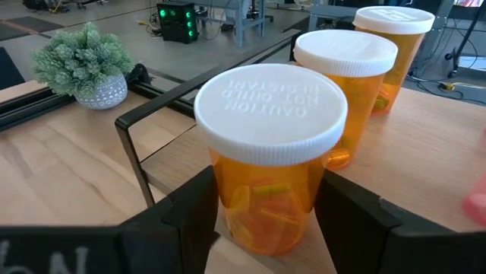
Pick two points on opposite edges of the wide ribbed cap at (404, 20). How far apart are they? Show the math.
Real span ≈ 4.7 cm
Endpoints: (355, 20), (433, 20)
Span in pixels = 433 - 355 = 78 px
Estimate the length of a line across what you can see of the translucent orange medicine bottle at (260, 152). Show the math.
Real span ≈ 4.2 cm
Endpoints: (200, 129), (321, 175)
Span in pixels = √((321 - 200)² + (175 - 129)²) = 129 px
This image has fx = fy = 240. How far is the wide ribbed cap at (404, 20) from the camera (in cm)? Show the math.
Depth = focal length · real span / span in pixels = 240 · 4.7 / 78 = 14.5 cm
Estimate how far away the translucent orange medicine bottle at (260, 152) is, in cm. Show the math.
Depth = focal length · real span / span in pixels = 240 · 4.2 / 129 = 7.8 cm
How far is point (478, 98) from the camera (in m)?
2.05
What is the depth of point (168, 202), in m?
0.07
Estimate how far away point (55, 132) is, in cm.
42.1
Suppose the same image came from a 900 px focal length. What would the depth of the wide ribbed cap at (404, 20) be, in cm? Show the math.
Depth = focal length · real span / span in pixels = 900 · 4.7 / 78 = 54.2 cm
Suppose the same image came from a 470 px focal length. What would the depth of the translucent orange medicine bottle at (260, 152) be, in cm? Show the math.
Depth = focal length · real span / span in pixels = 470 · 4.2 / 129 = 15.3 cm
